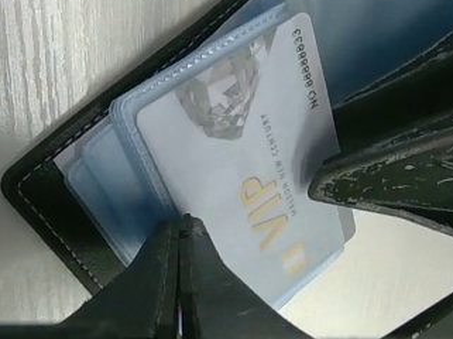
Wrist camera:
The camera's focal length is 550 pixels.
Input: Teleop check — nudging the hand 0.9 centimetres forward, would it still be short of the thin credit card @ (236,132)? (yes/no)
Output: yes
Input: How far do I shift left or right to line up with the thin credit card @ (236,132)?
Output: right 1.5 centimetres
